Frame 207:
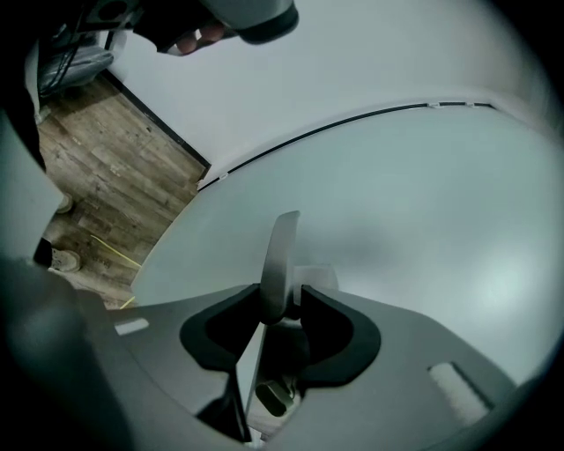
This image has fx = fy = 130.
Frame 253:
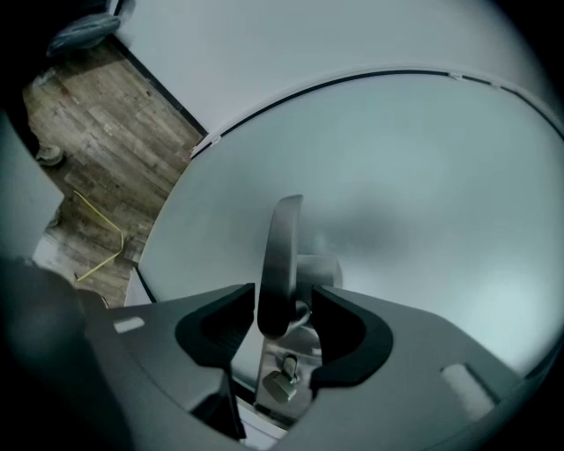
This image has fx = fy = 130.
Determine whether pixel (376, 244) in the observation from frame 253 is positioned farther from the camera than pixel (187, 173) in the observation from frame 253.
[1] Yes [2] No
2
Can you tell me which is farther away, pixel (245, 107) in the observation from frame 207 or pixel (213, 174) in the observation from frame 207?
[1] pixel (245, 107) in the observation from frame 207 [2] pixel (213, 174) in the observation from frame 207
2
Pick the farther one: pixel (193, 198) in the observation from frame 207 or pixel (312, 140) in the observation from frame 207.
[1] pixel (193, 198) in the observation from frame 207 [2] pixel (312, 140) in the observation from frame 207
1
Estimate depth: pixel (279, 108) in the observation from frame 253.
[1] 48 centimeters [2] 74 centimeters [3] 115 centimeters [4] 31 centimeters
1
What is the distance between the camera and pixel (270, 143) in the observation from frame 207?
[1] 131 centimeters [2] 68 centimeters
2
